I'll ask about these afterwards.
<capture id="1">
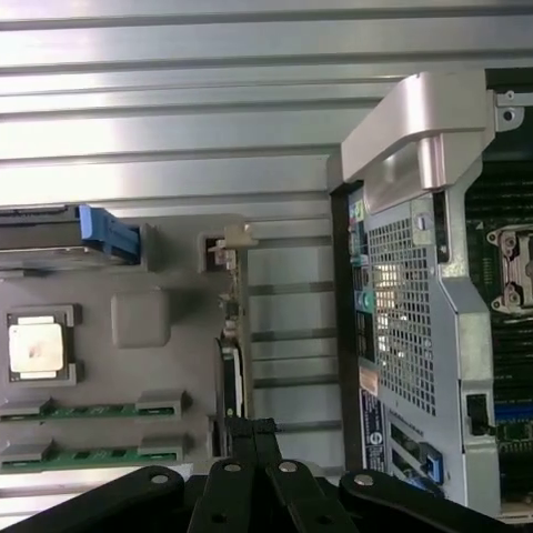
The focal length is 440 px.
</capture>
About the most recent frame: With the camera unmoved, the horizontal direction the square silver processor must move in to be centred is right.
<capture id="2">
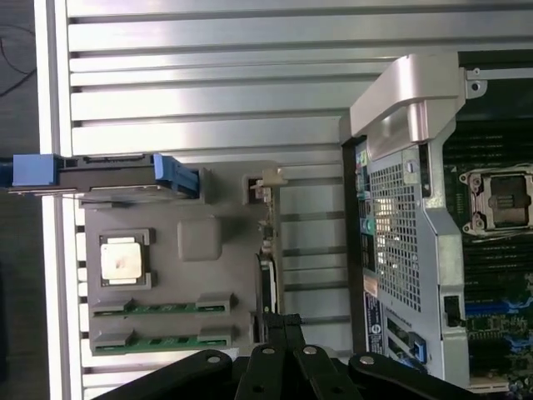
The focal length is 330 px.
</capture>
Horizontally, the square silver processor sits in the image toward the left.
